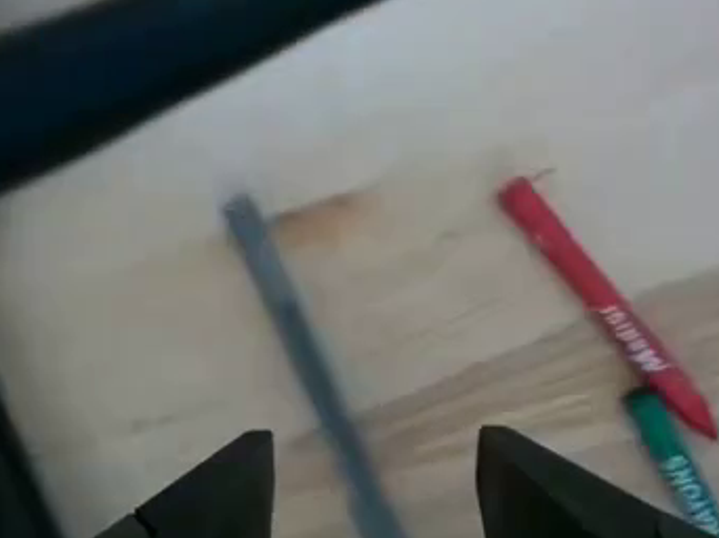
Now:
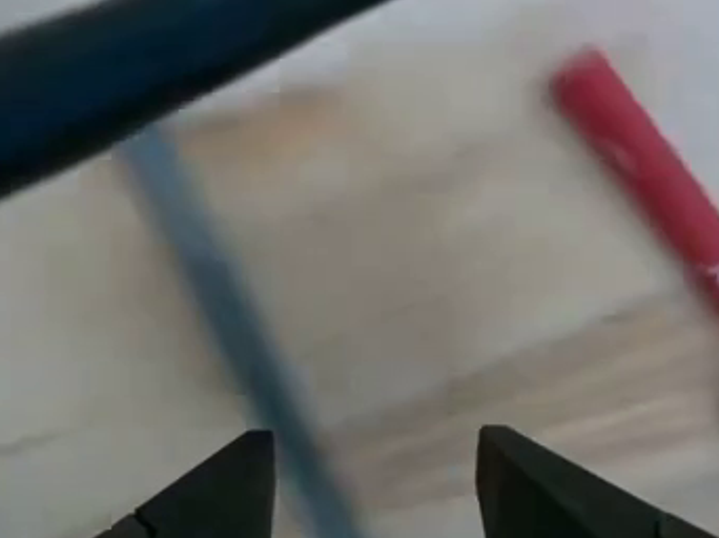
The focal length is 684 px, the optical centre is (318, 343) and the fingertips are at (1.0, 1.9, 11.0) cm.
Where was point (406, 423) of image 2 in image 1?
[411, 409]
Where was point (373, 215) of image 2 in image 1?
[389, 275]
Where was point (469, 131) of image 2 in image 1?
[448, 224]
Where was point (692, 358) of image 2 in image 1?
[592, 366]
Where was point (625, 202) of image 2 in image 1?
[546, 268]
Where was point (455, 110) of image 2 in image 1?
[439, 211]
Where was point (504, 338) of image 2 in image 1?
[475, 353]
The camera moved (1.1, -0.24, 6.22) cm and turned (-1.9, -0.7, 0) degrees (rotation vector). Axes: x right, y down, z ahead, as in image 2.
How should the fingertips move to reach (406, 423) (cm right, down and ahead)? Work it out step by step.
In image 1: (411, 409)
Lens distortion: small
Corrected for the turn = (411, 409) rotated by (1.9, 0.7, 0) degrees = (419, 386)
Shift in y = 386 - 423 = -37 px
Pixels from centre = 386 - 343 = 43 px
Depth = (focal length * move down - pixels from centre * move ahead) / shift = (684 * (-0.24) - 43 * 6.22) / (-37) = (-164.16 - 267.46) / (-37) = -431.62 / (-37) = 11.7 cm
Right of the camera = (x - centre x) * depth / focal length = (406 - 318) * 11.7 / 684 = 1.5 cm
Down from the camera = (y - centre y) * depth / focal length = (423 - 343) * 11.7 / 684 = 1.4 cm
From the fingertips = (right, down, depth) - fingertips = (1.5, 1.4, 11.7) - (1.0, 1.9, 11.0) = (0.5, -0.5, 0.7) cm
Would closing now pinch that exact spot? maybe
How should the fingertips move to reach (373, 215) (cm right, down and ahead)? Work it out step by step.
In image 1: (389, 275)
Lens distortion: small
Corrected for the turn = (389, 275) rotated by (1.9, 0.7, 0) degrees = (398, 252)
Shift in y = 252 - 215 = 37 px
Pixels from centre = 252 - 343 = -91 px
Depth = (focal length * move down - pixels from centre * move ahead) / shift = (684 * (-0.24) - (-91) * 6.22) / 37 = (-164.16 - (-566.02)) / 37 = 401.86 / 37 = 10.9 cm
Right of the camera = (x - centre x) * depth / focal length = (373 - 318) * 10.9 / 684 = 0.9 cm
Down from the camera = (y - centre y) * depth / focal length = (215 - 343) * 10.9 / 684 = -2.0 cm
From the fingertips = (right, down, depth) - fingertips = (0.9, -2.0, 10.9) - (1.0, 1.9, 11.0) = (-0.1, -3.9, -0.1) cm
Would closing now pinch that exact spot? no
